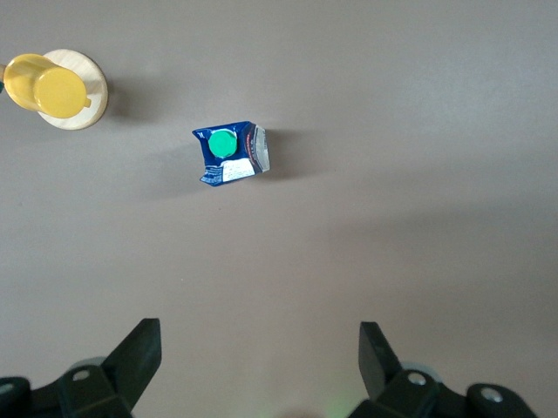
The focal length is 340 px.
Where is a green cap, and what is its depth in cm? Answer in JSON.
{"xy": [223, 145], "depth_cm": 39.1}
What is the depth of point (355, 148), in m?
0.584
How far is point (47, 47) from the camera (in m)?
0.567
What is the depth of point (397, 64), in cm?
55.7
